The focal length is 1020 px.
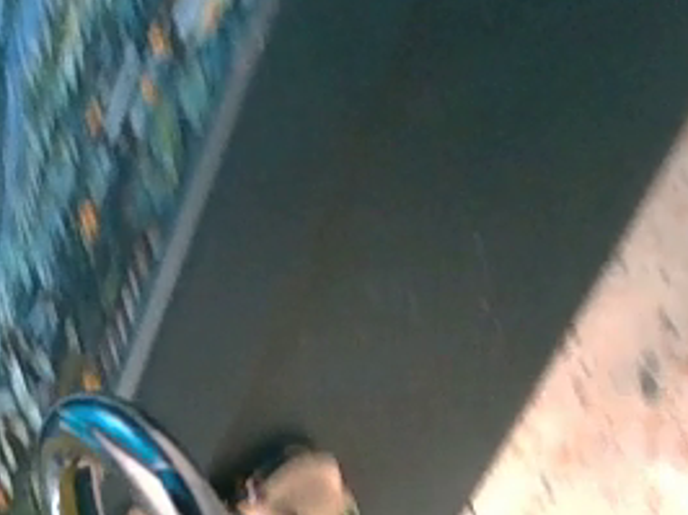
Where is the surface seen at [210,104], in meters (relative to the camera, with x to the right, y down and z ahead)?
(-0.012, -0.013, 0.088)

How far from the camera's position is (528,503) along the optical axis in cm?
15.0

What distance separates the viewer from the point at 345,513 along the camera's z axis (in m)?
0.129

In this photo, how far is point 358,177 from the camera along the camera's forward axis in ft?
0.330

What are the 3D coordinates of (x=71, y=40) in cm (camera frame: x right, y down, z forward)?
(-2.8, -2.2, 10.2)

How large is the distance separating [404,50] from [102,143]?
30 mm

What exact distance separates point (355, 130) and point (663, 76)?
4.9 cm

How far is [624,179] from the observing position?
134mm

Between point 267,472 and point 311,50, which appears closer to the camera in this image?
point 311,50

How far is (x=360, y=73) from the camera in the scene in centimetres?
9.4

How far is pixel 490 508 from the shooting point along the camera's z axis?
155mm

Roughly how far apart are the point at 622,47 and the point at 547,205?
19 millimetres

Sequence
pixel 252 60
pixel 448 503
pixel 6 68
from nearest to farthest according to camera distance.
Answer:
1. pixel 252 60
2. pixel 6 68
3. pixel 448 503

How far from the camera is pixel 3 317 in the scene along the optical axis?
0.109 metres

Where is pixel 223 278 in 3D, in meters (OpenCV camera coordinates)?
(-0.011, 0.002, 0.093)

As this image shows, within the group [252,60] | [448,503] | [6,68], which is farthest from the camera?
[448,503]

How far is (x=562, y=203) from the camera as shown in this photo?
127 millimetres

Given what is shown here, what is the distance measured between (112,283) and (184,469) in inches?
1.27

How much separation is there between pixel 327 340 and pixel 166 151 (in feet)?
0.100

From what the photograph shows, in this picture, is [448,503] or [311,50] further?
[448,503]

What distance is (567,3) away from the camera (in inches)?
4.33

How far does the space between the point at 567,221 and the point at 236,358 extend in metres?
0.051
